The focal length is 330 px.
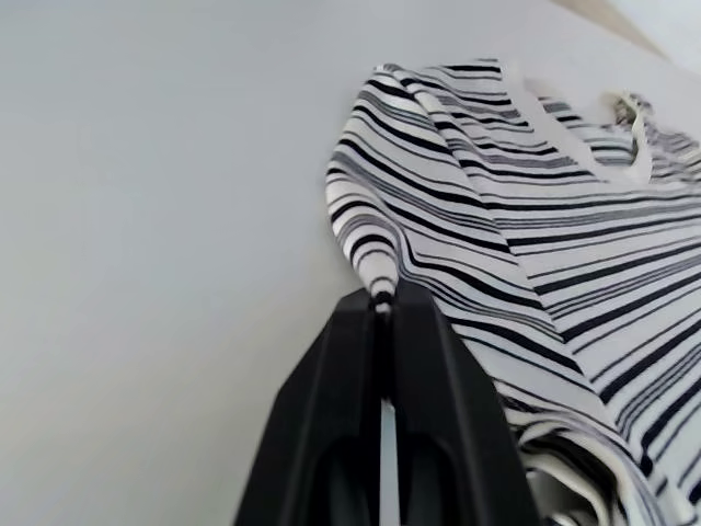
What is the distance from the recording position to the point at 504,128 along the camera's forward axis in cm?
18.7

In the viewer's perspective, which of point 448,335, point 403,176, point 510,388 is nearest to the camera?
point 448,335

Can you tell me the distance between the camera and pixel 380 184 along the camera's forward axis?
131 millimetres

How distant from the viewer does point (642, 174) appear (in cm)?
21.2

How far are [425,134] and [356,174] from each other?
50 mm

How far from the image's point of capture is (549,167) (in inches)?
7.17

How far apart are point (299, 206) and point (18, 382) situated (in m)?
0.092

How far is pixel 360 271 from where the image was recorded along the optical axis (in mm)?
99

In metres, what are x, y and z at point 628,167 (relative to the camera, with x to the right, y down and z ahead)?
(0.170, -0.073, 0.211)

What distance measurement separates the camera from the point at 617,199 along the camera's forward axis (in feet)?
0.620

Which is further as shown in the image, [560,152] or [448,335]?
[560,152]

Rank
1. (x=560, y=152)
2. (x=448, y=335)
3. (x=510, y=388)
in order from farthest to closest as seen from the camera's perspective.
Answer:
(x=560, y=152) → (x=510, y=388) → (x=448, y=335)

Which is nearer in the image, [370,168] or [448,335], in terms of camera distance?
[448,335]

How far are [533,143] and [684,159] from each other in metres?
0.161

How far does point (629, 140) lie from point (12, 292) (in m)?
0.318

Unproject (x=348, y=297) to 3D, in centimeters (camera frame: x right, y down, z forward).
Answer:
(-0.3, 0.4, 8.1)

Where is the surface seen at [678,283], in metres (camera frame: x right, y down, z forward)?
(0.163, 0.001, 0.170)

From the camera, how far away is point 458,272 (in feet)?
0.398

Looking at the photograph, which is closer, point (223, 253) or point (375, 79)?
point (223, 253)

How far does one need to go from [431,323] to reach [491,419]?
0.021m

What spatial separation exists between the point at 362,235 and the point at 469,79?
15.3 cm

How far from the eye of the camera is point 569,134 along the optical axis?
0.203 m

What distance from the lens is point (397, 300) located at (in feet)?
0.251
